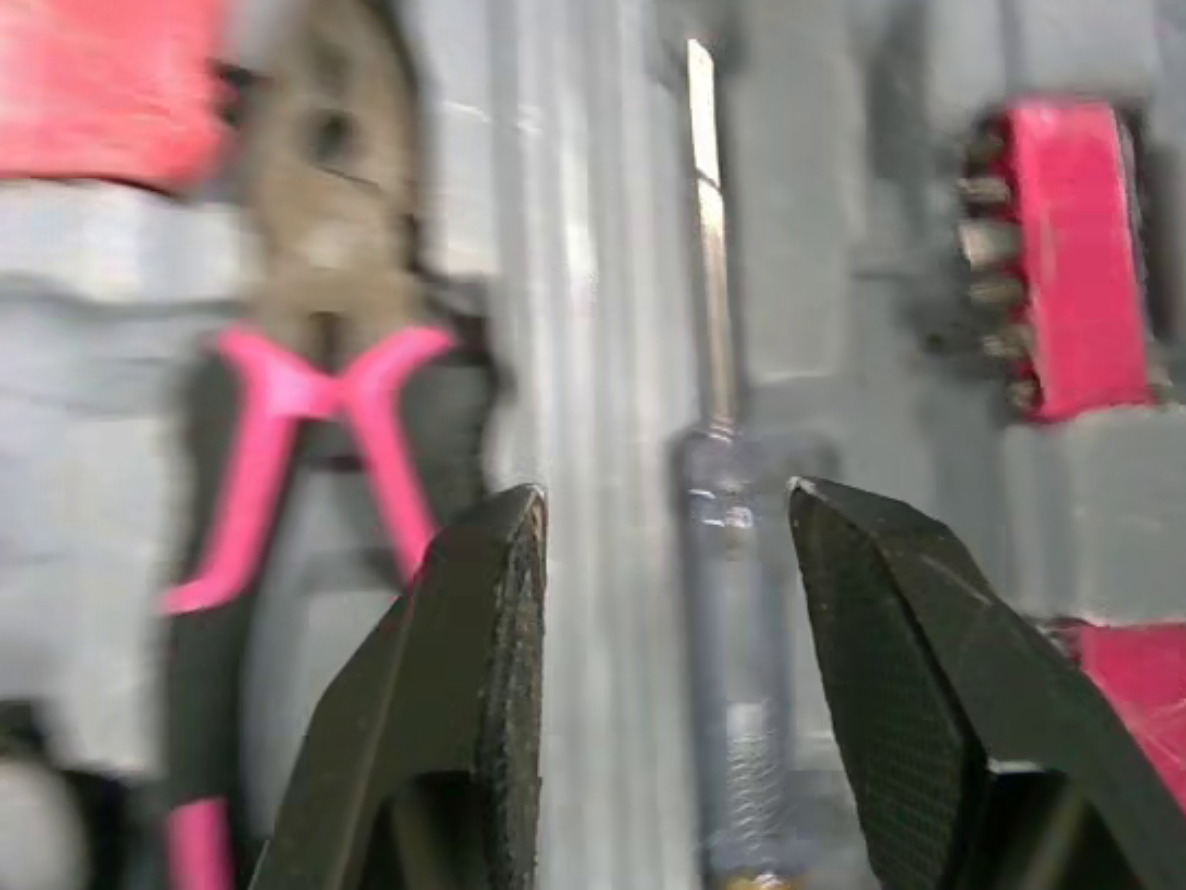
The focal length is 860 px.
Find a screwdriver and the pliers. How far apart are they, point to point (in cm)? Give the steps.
Screwdriver: at (734, 597), depth ≈ 12.2 cm
Pliers: at (342, 344), depth ≈ 11.9 cm
Offset in the image plane ≈ 6.5 cm
Depth offset = 12.2 - 11.9 = 0.3 cm
Distance = √(offset in the image plane² + depth offset²) = √(6.5² + 0.3²) = 6.5 cm
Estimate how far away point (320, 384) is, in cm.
11.9
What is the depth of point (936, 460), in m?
0.124
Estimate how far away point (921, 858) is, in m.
0.067
